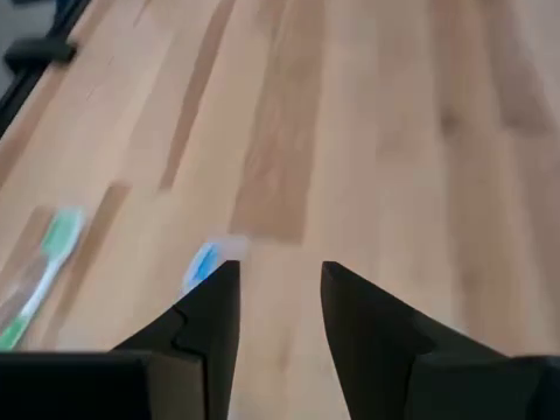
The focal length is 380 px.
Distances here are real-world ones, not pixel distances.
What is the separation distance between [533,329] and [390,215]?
0.095 m

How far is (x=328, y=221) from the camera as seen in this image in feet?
0.788

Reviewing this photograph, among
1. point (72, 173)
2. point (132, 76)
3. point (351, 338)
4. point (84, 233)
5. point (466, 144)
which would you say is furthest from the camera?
point (132, 76)

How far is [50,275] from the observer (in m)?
0.207

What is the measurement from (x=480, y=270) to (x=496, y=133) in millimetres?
111

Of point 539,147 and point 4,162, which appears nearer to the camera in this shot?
point 4,162

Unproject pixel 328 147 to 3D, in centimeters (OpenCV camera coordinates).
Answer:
(3.3, -4.4, 27.1)

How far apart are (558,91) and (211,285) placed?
0.333 metres

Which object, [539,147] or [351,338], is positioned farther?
[539,147]

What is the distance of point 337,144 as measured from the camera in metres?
0.272

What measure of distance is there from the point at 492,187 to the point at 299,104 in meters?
0.144

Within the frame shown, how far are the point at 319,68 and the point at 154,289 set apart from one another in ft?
0.711

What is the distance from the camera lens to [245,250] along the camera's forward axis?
22.7 cm

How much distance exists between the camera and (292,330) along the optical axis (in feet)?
0.673

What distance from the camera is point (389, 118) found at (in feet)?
0.941

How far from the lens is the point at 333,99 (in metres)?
0.294

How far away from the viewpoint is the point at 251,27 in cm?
33.8

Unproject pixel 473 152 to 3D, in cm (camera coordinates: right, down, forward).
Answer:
(13.2, -4.0, 27.3)

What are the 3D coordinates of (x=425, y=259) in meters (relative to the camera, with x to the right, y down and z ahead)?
(0.084, 0.029, 0.230)

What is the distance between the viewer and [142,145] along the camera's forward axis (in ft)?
0.868

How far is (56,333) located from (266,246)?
127 mm

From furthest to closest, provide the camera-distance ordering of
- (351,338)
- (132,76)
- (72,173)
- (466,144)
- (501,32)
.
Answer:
(501,32) → (132,76) → (466,144) → (72,173) → (351,338)

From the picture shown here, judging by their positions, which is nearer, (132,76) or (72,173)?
(72,173)
